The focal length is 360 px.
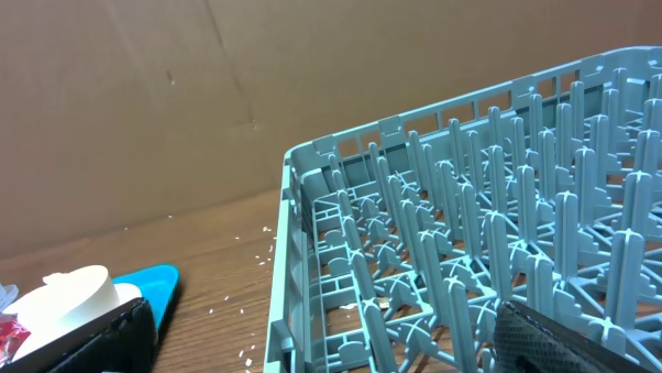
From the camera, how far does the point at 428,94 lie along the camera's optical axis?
567 mm

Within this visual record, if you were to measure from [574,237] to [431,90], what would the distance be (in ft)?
1.145

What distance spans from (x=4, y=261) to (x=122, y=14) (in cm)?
57.7

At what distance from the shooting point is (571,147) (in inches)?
16.44

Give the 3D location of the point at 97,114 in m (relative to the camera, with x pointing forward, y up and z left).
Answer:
(0.592, 0.121, 0.396)

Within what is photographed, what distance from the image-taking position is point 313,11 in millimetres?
517

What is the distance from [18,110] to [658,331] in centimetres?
85.2

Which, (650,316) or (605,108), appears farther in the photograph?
(605,108)

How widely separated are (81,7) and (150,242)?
1.237 feet

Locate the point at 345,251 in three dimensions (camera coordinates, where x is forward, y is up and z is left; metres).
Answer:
(0.418, -0.076, -0.017)

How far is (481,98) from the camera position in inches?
18.78

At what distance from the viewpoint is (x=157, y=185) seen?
650mm

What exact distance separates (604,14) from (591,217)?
0.366 meters

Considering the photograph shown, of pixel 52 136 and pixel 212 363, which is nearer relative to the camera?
pixel 212 363

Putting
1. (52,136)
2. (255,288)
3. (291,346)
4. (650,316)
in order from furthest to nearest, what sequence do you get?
(52,136)
(255,288)
(650,316)
(291,346)

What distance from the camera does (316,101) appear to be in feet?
1.887

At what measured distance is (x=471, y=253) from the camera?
32.4 cm

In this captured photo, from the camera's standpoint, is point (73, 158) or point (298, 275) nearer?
point (298, 275)

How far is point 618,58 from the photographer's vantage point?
46.4 cm

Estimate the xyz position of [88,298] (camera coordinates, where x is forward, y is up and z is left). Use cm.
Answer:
(31.6, -10.2, 22.0)

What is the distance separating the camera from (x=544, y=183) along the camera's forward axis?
1.226ft

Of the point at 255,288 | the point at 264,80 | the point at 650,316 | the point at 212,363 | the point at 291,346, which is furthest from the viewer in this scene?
the point at 264,80

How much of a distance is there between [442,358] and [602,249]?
18.0 centimetres
